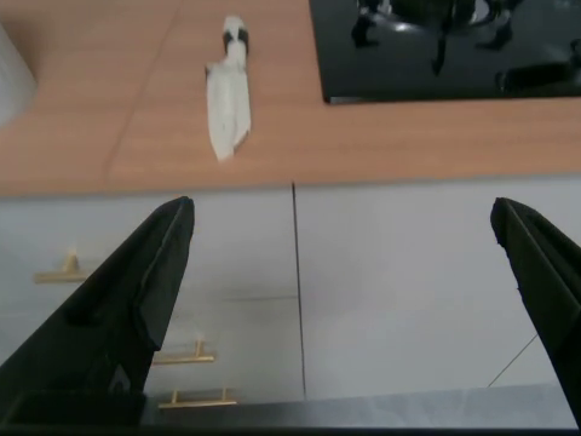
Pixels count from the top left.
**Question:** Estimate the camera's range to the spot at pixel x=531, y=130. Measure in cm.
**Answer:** I'd estimate 35.0 cm.

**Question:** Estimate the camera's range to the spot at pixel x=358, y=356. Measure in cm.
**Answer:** I'd estimate 67.4 cm.

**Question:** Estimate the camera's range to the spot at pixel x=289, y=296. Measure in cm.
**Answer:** I'd estimate 52.4 cm.

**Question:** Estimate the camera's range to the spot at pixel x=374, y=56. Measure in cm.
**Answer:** I'd estimate 41.7 cm.

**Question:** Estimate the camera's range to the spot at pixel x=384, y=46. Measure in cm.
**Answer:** I'd estimate 42.8 cm.

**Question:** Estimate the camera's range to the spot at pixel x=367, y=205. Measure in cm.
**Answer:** I'd estimate 39.2 cm.

